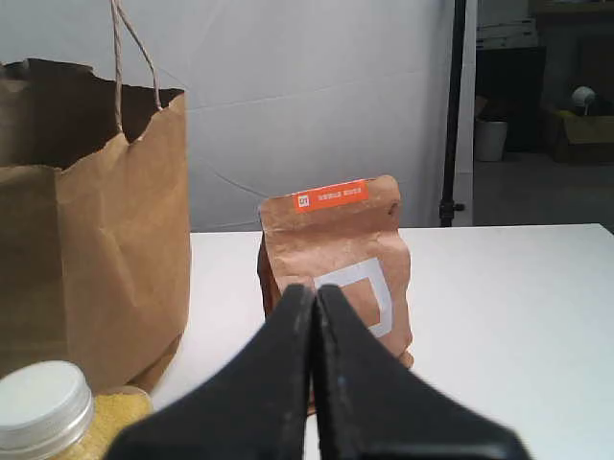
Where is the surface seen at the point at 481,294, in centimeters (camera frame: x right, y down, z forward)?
(19.6, 9.4, 53.1)

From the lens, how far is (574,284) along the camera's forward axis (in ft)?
1.777

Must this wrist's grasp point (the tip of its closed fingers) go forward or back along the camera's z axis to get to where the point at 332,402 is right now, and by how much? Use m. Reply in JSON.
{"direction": "back", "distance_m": 0.052}

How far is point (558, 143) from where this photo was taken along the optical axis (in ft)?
10.582

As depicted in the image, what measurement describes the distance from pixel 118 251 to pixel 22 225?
0.061 meters

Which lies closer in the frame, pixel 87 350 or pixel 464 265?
pixel 87 350

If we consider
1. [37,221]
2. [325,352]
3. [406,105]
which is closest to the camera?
[325,352]

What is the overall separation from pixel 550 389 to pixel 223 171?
698mm

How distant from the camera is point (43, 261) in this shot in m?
0.276

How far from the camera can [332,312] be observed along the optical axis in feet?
0.324

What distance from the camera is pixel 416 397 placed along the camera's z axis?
0.219 ft

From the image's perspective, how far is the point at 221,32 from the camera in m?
0.855

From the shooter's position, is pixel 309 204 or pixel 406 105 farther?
pixel 406 105

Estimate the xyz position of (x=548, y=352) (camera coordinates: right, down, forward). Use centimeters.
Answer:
(22.3, 13.0, 43.9)

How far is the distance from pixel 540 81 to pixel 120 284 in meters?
3.577

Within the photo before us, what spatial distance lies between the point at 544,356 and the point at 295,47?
2.123ft

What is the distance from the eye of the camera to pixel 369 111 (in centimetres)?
89.3

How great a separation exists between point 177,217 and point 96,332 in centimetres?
10.6

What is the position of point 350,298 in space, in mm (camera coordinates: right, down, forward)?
(36, 70, 379)

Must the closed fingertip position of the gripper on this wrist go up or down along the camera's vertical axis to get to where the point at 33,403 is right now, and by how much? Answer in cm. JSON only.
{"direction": "down", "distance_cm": 4.4}

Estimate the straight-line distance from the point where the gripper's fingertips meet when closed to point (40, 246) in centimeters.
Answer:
21.5

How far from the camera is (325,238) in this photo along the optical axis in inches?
14.86

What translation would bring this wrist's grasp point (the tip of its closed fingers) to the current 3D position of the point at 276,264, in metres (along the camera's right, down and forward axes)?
(-0.023, 0.006, 0.234)

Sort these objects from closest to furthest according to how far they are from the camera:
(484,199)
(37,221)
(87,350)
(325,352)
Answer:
(325,352)
(37,221)
(87,350)
(484,199)

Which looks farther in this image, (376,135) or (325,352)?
(376,135)

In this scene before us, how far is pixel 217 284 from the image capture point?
0.579 metres
